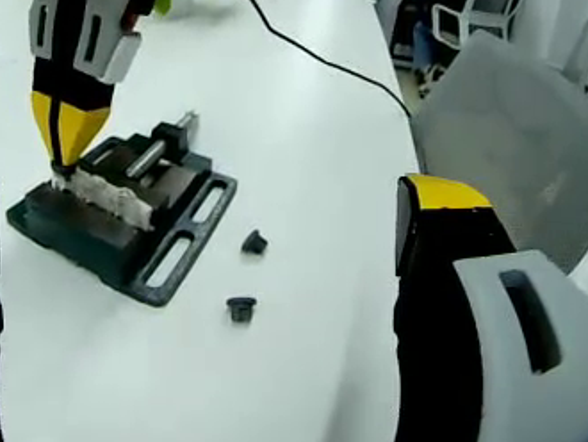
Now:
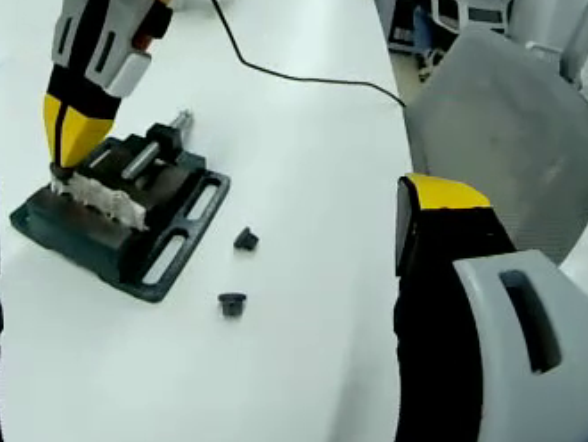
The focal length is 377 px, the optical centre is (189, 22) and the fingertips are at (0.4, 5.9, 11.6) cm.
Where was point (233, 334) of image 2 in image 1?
[239, 338]
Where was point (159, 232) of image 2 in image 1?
[164, 233]
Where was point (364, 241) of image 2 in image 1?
[367, 246]
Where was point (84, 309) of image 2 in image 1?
[86, 310]
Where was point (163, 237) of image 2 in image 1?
[168, 239]
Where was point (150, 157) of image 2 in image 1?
[155, 157]
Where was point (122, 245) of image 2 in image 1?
[126, 245]
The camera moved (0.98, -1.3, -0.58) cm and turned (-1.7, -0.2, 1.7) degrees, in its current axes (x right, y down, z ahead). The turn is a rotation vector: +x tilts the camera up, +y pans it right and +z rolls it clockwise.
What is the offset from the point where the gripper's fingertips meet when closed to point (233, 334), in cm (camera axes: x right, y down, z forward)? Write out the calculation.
In image 1: (239, 338)
Lens distortion: too large to triangulate
Depth ≈ 17.7 cm
Right of the camera ≈ 2.8 cm
Down from the camera ≈ 19.9 cm
From the fingertips = (right, down, depth) − fingertips = (2.8, 19.9, 17.7) − (0.4, 5.9, 11.6) = (2.4, 14.0, 6.1) cm
Is that point where the fingertips would close? no
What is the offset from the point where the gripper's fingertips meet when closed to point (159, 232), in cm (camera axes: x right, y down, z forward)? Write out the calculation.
In image 1: (164, 233)
Lens distortion: too large to triangulate
Depth ≈ 25.4 cm
Right of the camera ≈ -2.3 cm
Down from the camera ≈ 16.0 cm
From the fingertips = (right, down, depth) − fingertips = (-2.3, 16.0, 25.4) − (0.4, 5.9, 11.6) = (-2.7, 10.1, 13.8) cm
Is that point where the fingertips would close? no
